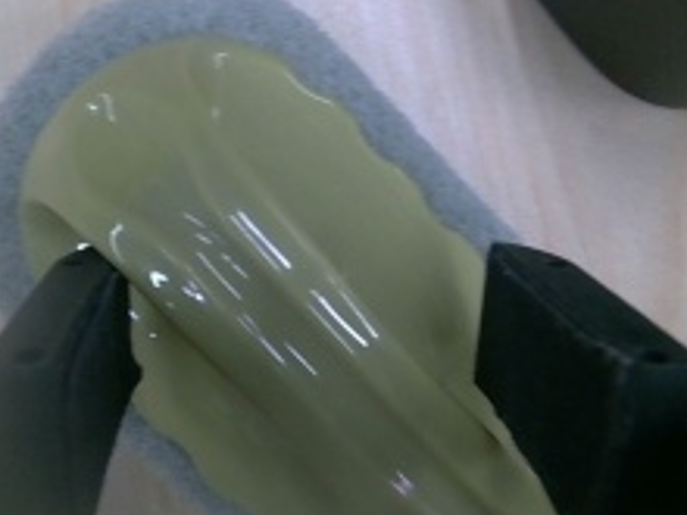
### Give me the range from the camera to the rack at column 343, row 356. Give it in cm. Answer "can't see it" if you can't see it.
can't see it

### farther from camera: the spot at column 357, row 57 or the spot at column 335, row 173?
The spot at column 357, row 57

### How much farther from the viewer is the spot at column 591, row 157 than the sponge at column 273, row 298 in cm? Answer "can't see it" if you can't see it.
Roughly 6.3 centimetres

